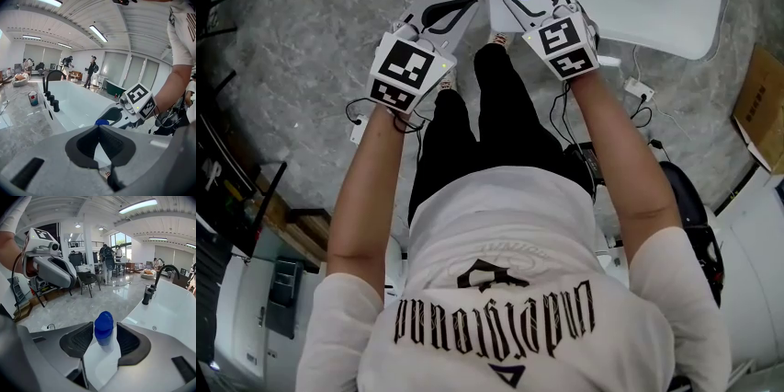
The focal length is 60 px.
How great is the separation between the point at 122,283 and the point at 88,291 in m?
1.381

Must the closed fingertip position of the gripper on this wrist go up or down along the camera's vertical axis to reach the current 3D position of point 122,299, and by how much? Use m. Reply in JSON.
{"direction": "down", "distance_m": 0.084}

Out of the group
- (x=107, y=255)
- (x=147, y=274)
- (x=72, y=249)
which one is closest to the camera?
(x=107, y=255)

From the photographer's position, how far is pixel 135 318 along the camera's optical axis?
24.9cm

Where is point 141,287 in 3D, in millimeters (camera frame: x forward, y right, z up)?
(1716, 1549, 230)

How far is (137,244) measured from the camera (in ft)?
11.123

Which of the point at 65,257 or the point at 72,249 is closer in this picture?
the point at 65,257

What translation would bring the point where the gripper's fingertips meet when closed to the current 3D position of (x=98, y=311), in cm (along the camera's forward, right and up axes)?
(103.8, 0.4, -29.1)

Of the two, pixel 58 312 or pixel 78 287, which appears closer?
pixel 58 312

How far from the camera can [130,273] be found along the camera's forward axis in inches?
142.19

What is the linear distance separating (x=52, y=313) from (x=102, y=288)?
166.5 cm

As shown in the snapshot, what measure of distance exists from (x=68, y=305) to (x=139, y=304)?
152.2cm

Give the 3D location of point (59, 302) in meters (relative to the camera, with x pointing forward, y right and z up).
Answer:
(1.577, -1.147, -0.252)

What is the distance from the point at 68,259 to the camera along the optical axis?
2014 mm

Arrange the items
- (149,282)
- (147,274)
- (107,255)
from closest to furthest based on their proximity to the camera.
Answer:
(107,255) → (149,282) → (147,274)

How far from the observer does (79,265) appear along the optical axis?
2.273 meters

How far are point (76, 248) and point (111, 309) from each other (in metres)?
8.181

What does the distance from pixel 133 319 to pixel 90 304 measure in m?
1.142

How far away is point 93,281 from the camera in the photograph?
1.495 metres

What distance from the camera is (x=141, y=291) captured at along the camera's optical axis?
154.5 cm

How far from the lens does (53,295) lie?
193.5cm

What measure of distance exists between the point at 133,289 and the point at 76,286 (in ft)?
6.927

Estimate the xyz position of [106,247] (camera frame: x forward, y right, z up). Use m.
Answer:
(1.584, 0.235, 1.525)

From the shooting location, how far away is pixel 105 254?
5.435ft

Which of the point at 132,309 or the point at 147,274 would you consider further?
the point at 147,274

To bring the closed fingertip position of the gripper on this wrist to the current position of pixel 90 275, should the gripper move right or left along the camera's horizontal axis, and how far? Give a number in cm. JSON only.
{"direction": "left", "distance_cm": 19.5}

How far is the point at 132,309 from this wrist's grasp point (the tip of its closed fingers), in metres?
1.193
